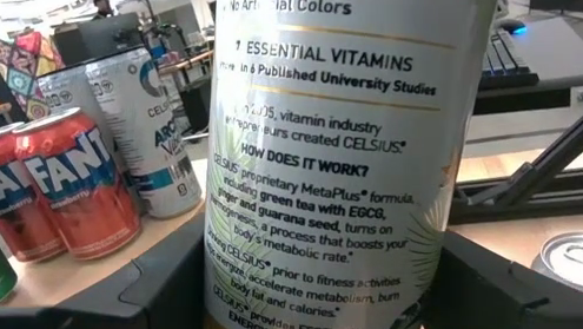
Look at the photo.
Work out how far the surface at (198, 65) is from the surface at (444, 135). 513.2 cm
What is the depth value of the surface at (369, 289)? 6.9 cm
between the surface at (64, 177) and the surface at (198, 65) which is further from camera The surface at (198, 65)
